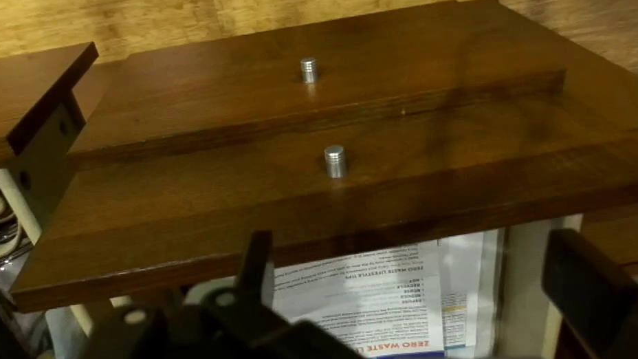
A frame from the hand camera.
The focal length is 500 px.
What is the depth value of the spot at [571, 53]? 89.5 cm
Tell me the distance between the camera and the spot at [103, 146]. 33.6 cm
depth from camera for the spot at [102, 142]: 34.2 cm
